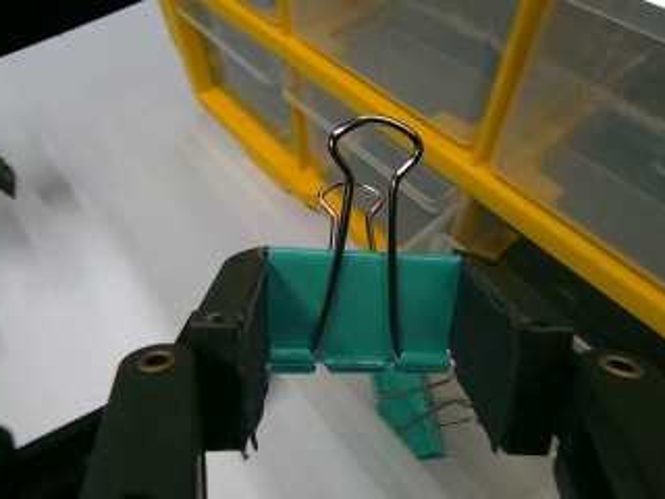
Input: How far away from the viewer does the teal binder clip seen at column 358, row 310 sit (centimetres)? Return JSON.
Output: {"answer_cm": 9.6}
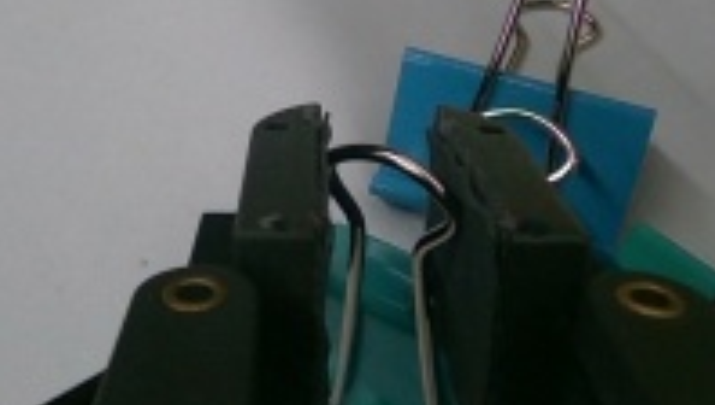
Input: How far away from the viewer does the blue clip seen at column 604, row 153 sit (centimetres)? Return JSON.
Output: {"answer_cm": 12.9}
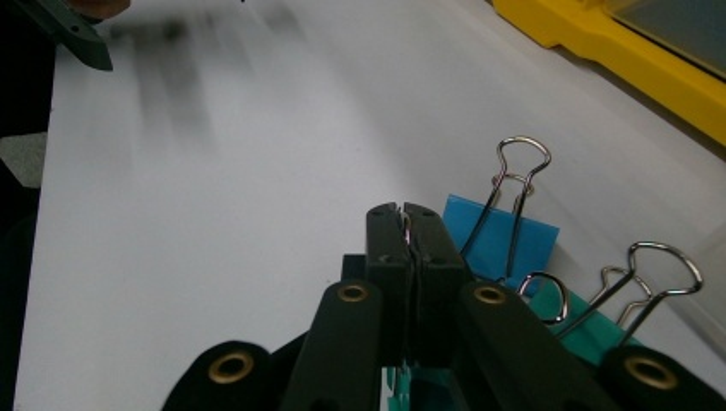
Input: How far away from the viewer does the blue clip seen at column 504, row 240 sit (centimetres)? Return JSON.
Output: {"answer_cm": 13.9}
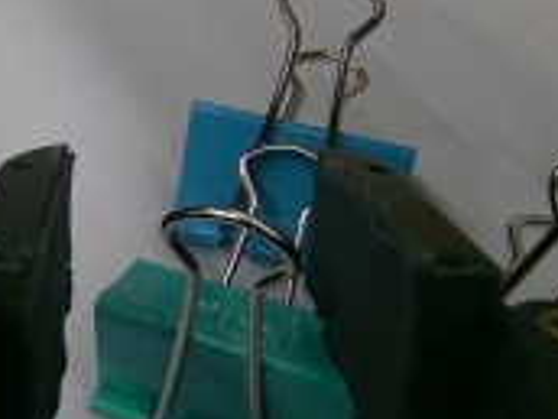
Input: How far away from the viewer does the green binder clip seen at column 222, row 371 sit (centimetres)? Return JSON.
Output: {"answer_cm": 11.1}
